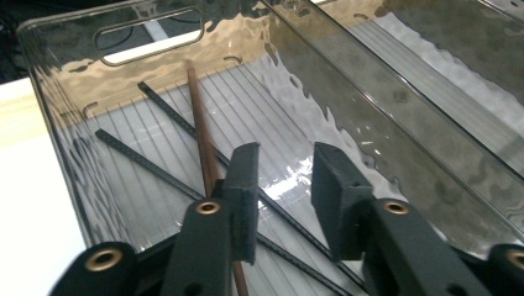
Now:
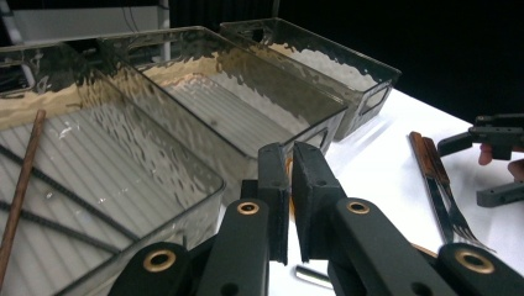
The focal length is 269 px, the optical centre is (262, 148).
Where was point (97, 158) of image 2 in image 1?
[271, 137]
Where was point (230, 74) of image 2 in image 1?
[417, 22]
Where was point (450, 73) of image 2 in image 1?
out of view
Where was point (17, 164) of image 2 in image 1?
[192, 137]
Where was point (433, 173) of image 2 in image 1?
out of view
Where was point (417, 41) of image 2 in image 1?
out of view
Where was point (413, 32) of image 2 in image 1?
out of view
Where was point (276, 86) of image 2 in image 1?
[505, 52]
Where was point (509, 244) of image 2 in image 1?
out of view
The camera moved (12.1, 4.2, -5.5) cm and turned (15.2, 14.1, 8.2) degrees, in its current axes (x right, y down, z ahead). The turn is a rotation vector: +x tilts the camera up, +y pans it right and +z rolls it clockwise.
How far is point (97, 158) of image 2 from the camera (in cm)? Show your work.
In image 1: (271, 137)
Lens distortion: small
With the camera's turn undone = (271, 137) rotated by (-15.2, -14.1, -8.2) degrees = (207, 214)
Shift in x = 207 - 97 = 110 px
Pixels from centre = 207 - 262 = -55 px
Depth = (focal length * move right - pixels from centre * move ahead) / shift = (269 * 12.1 - (-55) * (-5.5)) / 110 = (3254.9 - 302.5) / 110 = 2952.4 / 110 = 26.8 cm
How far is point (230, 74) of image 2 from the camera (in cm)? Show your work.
In image 1: (417, 22)
Lens distortion: small
With the camera's turn undone = (417, 22) rotated by (-15.2, -14.1, -8.2) degrees = (319, 96)
Shift in x = 319 - 230 = 89 px
Pixels from centre = 319 - 262 = 57 px
Depth = (focal length * move right - pixels from centre * move ahead) / shift = (269 * 12.1 - 57 * (-5.5)) / 89 = (3254.9 - (-313.5)) / 89 = 3568.4 / 89 = 40.1 cm
